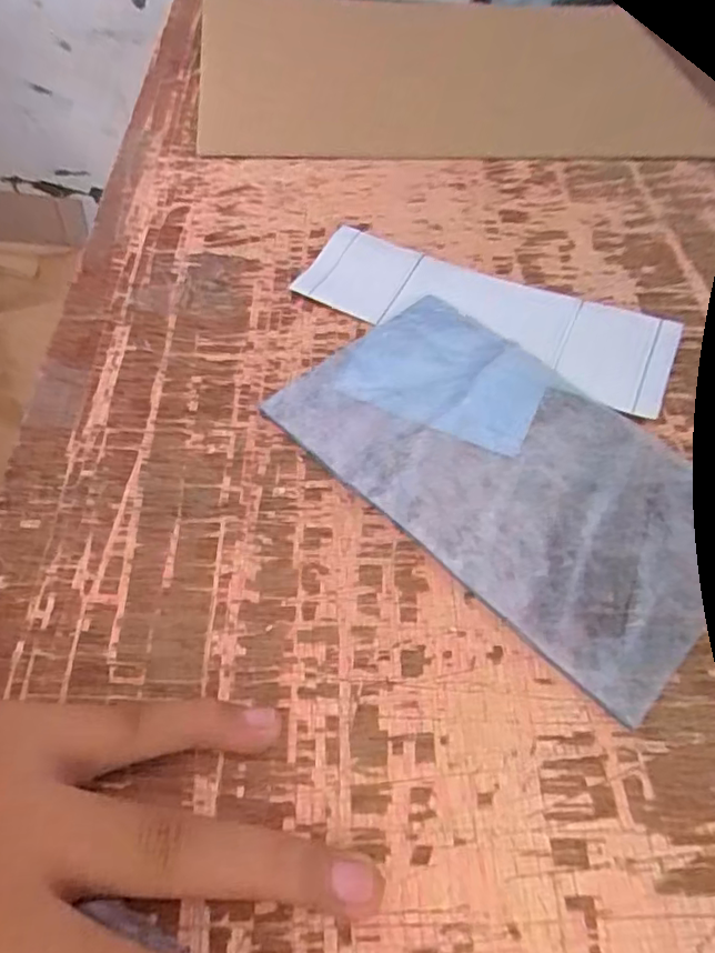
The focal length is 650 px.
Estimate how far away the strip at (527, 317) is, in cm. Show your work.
Endpoints: (307, 266), (671, 374)
Actual size ≈ 17.5 cm
Apparent size = sqrt((671 - 307)^2 + (374 - 266)^2) = 380 px
Distance from the camera = focal length * actual size / apparent size = 650 * 17.5 / 380 = 29.9 cm
